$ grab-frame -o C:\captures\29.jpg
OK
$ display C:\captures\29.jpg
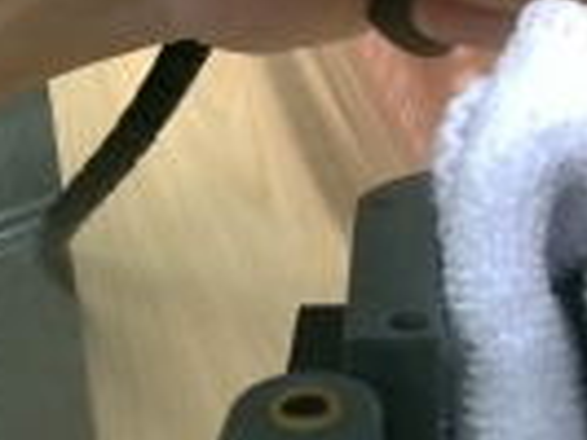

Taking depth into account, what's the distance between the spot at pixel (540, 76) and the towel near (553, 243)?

16 millimetres.

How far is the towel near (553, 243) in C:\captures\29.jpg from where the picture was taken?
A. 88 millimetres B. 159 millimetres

A.

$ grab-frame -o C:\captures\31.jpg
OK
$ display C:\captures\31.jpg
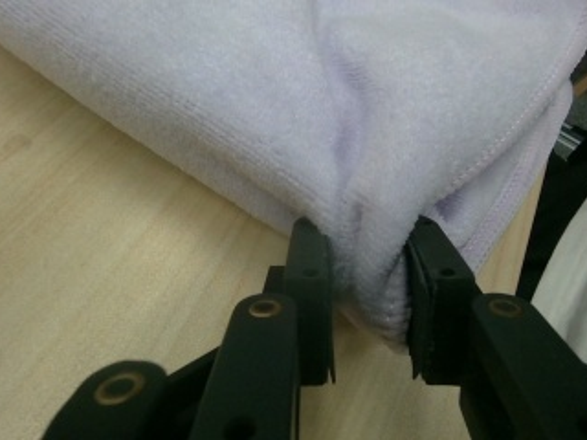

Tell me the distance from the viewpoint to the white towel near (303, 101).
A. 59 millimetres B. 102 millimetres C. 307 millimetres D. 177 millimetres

B.

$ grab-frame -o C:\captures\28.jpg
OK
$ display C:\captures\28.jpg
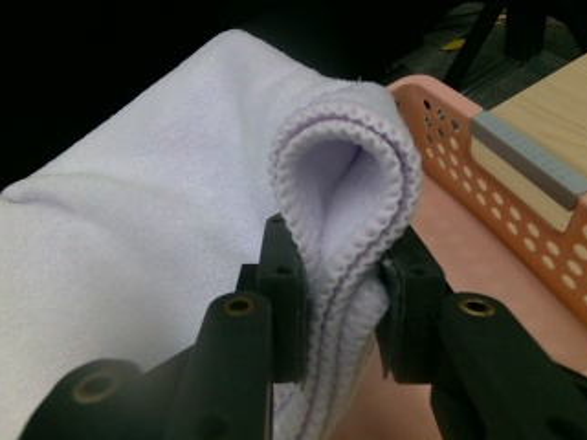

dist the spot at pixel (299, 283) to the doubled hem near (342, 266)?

11 millimetres.

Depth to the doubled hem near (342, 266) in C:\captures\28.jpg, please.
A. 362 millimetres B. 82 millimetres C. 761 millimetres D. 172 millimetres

B.

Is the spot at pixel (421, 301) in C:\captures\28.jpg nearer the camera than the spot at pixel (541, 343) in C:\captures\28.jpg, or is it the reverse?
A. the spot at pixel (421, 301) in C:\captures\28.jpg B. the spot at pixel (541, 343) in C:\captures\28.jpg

A.

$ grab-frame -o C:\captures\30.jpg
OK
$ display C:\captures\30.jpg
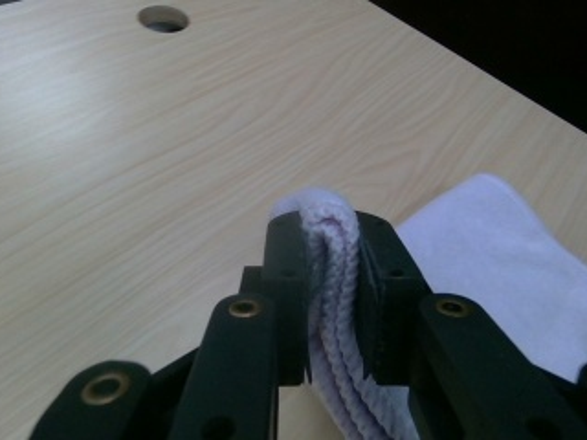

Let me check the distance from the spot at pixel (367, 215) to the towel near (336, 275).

23 millimetres.

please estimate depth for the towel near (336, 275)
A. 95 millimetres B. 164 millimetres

A.

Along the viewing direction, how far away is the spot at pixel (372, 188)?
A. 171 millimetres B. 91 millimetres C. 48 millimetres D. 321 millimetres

D.

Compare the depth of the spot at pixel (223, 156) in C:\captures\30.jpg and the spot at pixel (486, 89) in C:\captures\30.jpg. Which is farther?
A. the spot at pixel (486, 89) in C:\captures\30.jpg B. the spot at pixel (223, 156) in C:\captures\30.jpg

A.

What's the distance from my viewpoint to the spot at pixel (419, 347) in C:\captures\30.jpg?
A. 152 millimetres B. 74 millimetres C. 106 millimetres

B.

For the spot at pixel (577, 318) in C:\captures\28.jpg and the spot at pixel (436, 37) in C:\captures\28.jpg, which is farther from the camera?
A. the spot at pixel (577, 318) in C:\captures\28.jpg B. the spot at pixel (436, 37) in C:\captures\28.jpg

B.

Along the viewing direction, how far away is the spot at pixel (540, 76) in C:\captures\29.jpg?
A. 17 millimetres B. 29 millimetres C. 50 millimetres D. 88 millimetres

D.

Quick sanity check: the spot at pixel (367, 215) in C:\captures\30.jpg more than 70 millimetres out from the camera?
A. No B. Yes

B.

